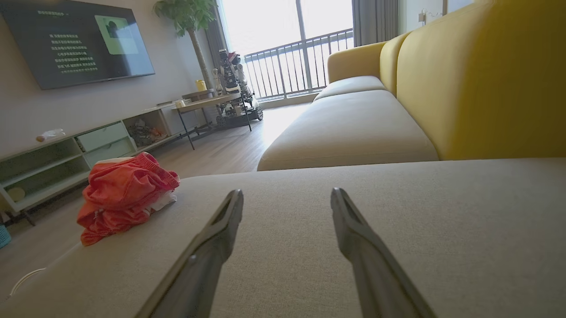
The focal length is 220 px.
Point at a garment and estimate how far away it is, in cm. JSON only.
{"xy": [124, 194], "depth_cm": 38.7}
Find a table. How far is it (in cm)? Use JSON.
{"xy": [208, 104], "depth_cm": 230.9}
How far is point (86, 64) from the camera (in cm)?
202.0
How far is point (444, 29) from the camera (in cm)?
62.3
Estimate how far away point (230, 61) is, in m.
2.971
